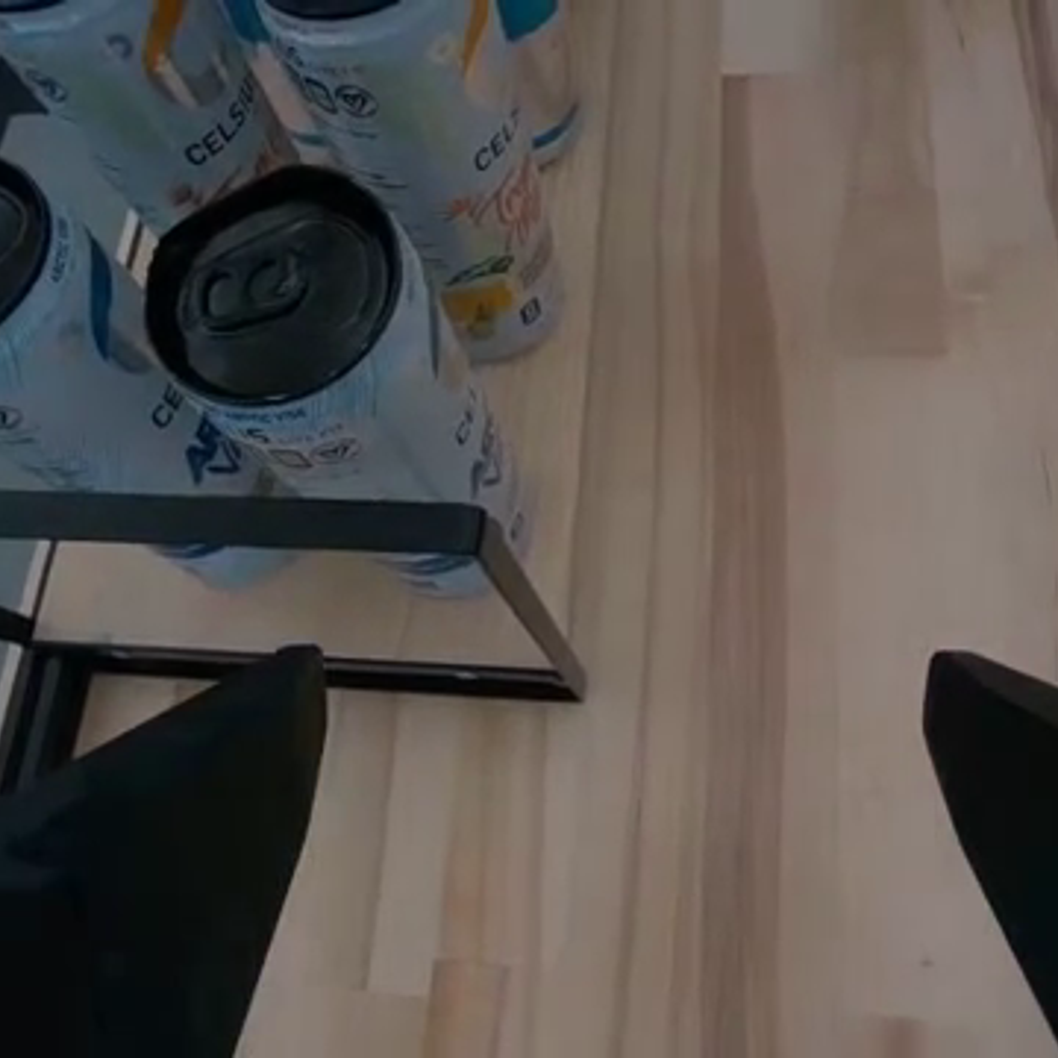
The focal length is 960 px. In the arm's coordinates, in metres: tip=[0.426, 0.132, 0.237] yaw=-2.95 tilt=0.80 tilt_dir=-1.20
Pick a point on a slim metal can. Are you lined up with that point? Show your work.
Slim metal can: at (404, 74)
Going straight down, the gripper lands at: (722, 886)
Error right in the image ≈ -0.058 m
Error up in the image ≈ 0.168 m
Image right, in the arm's axes = (cos(yaw), sin(yaw)) = (cos(-2.95), sin(-2.95)) = (-0.982, -0.190)
Image up, in the arm's axes = (-sin(yaw), cos(yaw)) = (0.190, -0.982)
Move = error right × image right + error up × image up = -0.058 × (-0.982, -0.190) + 0.168 × (0.190, -0.982) = (0.089, -0.154) m
Goal = tip + move = (0.426, 0.132) + (0.089, -0.154) = (0.515, -0.022) m
Length of the move = √(0.089² + (-0.154)²) = 0.178 m
Lined up (within 0.02 m)? 0.178 ≥ 0.02, so no
